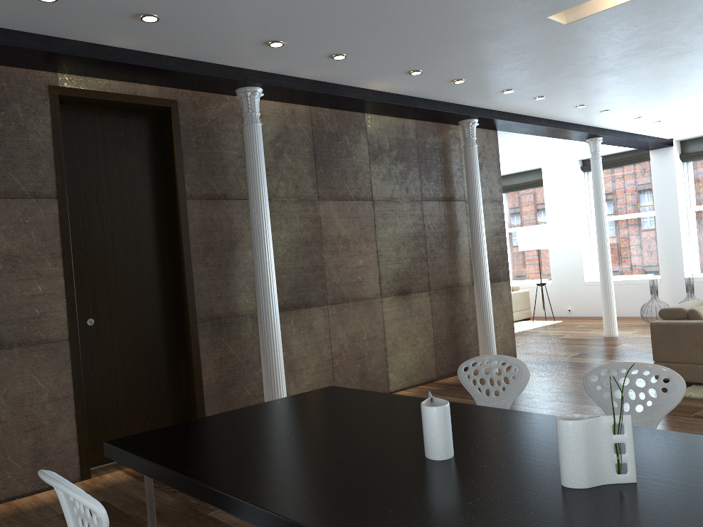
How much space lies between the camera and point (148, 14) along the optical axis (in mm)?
3875

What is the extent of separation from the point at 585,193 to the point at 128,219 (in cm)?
956

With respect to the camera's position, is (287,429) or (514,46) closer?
(287,429)

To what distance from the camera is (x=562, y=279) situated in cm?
1228

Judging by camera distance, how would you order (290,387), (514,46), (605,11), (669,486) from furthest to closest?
(290,387) → (514,46) → (605,11) → (669,486)

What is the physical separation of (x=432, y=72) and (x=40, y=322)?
148 inches

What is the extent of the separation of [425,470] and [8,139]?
12.4ft

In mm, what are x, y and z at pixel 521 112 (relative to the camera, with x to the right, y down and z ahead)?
(2010, -1795, 7487)

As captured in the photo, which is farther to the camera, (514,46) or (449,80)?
(449,80)

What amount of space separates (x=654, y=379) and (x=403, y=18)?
4.22 metres

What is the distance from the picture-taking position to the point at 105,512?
1675 mm

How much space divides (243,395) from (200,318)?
775 millimetres

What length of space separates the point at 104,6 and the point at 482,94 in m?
3.99

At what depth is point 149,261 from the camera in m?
5.12

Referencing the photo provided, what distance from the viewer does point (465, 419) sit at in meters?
2.40

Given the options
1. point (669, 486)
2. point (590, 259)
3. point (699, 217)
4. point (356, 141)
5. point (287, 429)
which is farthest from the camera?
point (590, 259)

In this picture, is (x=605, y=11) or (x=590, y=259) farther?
(x=590, y=259)

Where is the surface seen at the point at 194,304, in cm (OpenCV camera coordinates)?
(-127, 33, 510)

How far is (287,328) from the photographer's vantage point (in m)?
5.69

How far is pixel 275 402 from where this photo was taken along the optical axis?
3000mm

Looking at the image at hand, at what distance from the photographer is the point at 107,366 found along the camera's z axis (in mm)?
4842

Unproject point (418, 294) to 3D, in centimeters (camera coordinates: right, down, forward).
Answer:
(73, 34, 687)

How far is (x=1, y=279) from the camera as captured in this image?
419 centimetres
